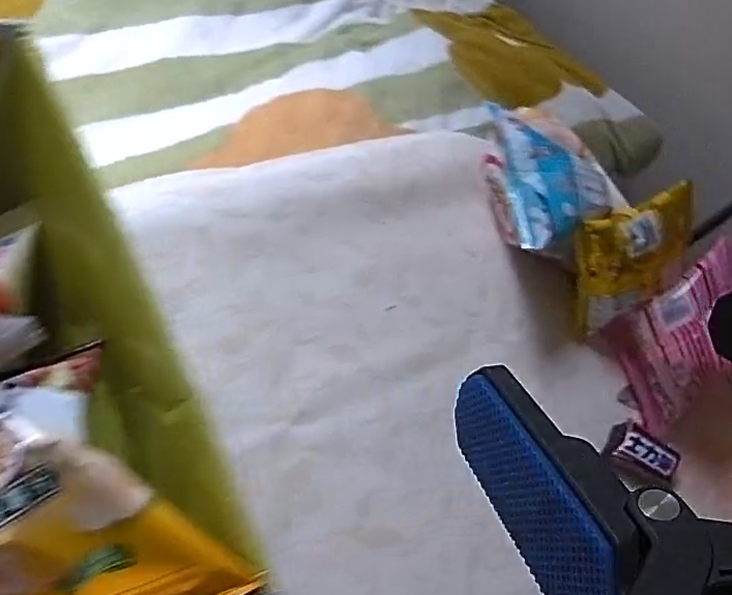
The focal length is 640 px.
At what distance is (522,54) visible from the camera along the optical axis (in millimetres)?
798

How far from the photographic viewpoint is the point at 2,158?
0.852 ft

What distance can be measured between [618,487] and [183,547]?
135 millimetres

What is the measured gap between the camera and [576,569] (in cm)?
8.0

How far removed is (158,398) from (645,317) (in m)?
0.352

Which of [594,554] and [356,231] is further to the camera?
[356,231]

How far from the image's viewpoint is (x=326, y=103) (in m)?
0.636

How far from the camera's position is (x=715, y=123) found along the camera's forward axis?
85.1 centimetres

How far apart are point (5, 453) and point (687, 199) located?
1.493 feet

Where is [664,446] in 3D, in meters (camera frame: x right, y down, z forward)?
(0.217, 0.111, 0.414)

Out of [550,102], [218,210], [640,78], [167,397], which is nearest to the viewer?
[167,397]

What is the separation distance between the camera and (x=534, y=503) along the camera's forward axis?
0.093 metres

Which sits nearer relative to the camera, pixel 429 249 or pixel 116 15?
pixel 429 249

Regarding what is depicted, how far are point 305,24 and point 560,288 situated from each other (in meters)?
0.501

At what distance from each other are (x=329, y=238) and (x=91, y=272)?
0.187m

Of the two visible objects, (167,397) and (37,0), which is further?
(37,0)

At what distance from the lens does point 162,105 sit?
23.95 inches

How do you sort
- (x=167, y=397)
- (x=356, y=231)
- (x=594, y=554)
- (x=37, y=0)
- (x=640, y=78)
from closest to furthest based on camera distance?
(x=594, y=554) < (x=167, y=397) < (x=356, y=231) < (x=37, y=0) < (x=640, y=78)

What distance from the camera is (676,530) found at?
0.076 m

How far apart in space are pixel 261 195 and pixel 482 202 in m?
0.171

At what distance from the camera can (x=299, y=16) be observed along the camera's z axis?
76.6 cm

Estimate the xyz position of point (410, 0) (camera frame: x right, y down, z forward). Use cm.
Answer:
(8.1, -41.8, 85.1)

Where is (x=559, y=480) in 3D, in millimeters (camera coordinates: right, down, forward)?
(29, 27, 88)
